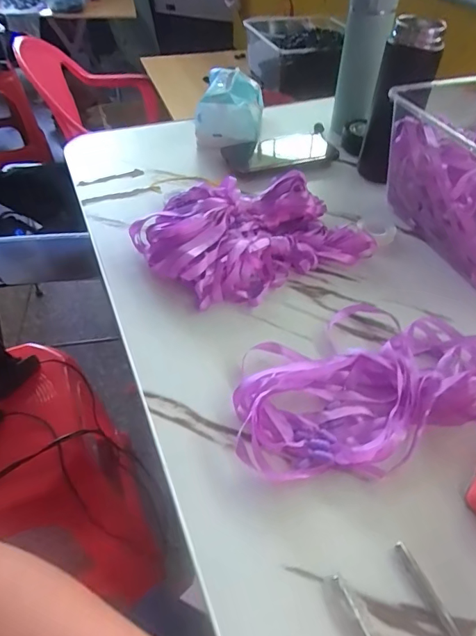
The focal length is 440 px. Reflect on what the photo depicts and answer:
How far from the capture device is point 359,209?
0.563 metres

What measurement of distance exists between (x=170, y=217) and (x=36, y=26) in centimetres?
146.7

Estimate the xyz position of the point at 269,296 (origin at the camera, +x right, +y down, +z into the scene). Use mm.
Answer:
(33, -24, 464)

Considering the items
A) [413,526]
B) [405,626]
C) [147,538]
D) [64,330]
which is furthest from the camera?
[64,330]

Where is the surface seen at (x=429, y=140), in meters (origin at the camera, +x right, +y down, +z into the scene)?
(0.217, -0.200, 0.473)

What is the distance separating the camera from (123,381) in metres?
1.237

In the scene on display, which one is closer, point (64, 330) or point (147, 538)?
point (147, 538)

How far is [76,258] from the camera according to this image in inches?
37.03

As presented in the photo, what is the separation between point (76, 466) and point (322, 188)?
503mm

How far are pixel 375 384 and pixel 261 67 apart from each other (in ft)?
4.183

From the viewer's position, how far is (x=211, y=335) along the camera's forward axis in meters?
0.438

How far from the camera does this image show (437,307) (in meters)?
0.462

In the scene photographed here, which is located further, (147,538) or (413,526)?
(147,538)

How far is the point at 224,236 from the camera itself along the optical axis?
0.472 metres

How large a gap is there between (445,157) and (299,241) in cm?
18.7

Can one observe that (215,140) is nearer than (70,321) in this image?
Yes

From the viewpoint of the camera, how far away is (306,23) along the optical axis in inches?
52.47

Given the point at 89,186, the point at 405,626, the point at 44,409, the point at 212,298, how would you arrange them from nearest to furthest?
the point at 405,626
the point at 212,298
the point at 89,186
the point at 44,409

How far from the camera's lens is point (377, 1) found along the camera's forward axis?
0.555 m

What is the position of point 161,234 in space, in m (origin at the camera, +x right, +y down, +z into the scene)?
(-0.082, -0.091, 0.470)

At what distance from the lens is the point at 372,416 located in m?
0.369

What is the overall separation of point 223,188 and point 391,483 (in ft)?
1.148

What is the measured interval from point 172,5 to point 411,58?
2422 mm
